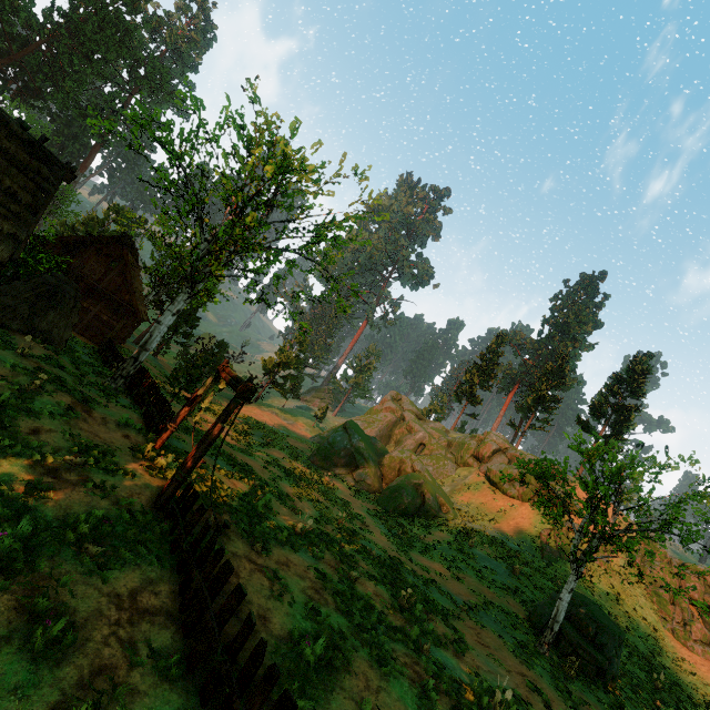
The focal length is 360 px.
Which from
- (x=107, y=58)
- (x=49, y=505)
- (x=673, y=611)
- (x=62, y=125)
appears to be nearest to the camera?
(x=49, y=505)

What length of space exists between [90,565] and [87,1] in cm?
7729

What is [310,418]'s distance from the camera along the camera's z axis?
56.2 meters

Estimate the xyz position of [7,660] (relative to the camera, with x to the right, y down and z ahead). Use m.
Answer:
(-4.53, 3.98, 4.62)

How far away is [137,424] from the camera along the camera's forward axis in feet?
43.5

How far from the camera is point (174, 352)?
6312 cm

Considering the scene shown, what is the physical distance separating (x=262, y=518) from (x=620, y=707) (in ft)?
53.5

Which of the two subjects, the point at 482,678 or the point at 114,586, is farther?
the point at 482,678

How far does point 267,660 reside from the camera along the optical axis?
6711 millimetres

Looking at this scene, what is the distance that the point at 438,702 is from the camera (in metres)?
8.35

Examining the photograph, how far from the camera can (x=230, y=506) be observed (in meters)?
11.4

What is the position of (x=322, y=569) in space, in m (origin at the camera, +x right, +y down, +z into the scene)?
(-1.04, 6.84, 11.30)

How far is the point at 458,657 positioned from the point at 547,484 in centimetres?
936

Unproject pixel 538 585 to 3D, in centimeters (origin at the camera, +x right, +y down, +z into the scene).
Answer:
(1156, 1449, 2234)

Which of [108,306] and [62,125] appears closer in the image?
[108,306]

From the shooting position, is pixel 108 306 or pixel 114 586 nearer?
pixel 114 586

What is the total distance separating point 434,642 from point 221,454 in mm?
11188

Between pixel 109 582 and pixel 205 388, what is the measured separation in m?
6.83

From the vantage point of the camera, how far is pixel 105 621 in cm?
564

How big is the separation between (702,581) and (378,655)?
32.4m

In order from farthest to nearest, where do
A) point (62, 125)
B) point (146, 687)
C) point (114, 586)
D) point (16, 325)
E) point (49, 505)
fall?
point (62, 125), point (16, 325), point (49, 505), point (114, 586), point (146, 687)

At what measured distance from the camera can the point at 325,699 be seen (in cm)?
667

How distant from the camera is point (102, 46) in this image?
5369cm
